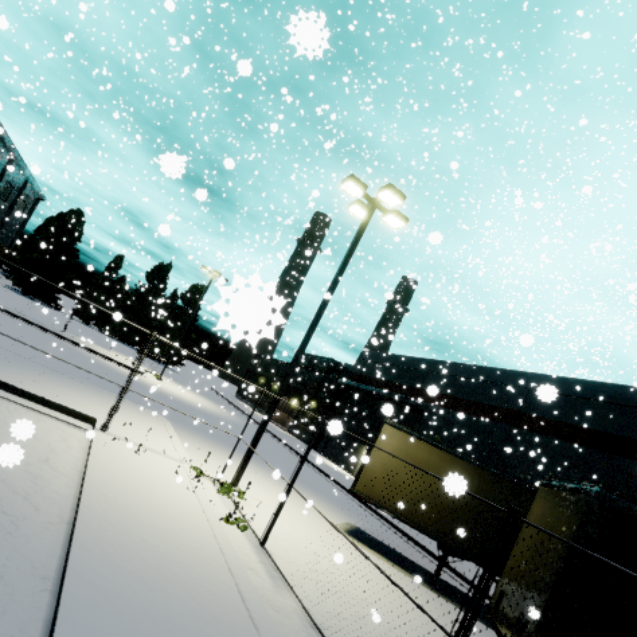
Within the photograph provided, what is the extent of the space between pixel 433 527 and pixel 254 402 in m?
49.0

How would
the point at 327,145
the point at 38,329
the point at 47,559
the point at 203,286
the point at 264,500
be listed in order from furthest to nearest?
the point at 203,286, the point at 38,329, the point at 264,500, the point at 327,145, the point at 47,559

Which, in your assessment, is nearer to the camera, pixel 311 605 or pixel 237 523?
pixel 311 605

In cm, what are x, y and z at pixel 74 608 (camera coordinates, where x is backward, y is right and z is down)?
(-398, -250, 297)

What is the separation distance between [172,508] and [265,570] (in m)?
2.15

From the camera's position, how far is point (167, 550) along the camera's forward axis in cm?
616

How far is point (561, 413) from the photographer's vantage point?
77.4 feet

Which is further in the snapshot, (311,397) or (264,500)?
(311,397)

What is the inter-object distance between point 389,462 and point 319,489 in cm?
750

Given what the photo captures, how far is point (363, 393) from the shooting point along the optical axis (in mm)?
37452

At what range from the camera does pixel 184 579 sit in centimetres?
559

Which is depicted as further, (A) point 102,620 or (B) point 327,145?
(B) point 327,145

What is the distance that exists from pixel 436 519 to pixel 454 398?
716 inches

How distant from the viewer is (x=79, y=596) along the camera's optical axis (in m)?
4.20

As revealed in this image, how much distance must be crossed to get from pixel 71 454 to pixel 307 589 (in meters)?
5.55

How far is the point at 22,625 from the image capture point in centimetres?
364

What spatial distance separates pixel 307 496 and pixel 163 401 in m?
11.2

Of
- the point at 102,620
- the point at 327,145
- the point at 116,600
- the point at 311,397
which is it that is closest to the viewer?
the point at 102,620

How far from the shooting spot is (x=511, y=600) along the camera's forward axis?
275 inches

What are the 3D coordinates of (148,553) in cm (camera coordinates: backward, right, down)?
(-583, -249, 343)

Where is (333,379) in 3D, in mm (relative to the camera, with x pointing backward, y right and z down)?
(-44815, 1534, 6602)

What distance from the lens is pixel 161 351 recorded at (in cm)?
5635

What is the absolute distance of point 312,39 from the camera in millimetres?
1022
